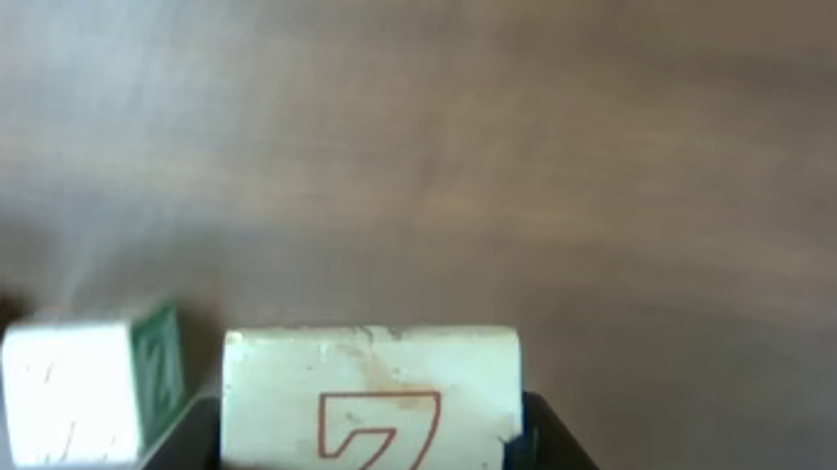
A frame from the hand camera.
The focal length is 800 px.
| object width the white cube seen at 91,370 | 39 mm |
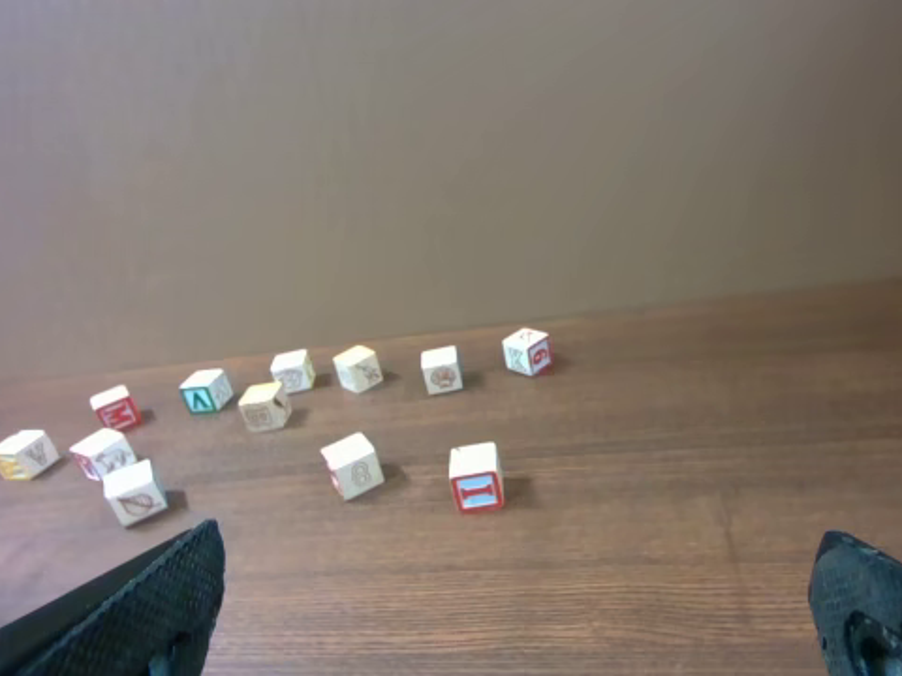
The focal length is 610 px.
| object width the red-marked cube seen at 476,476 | 30 mm |
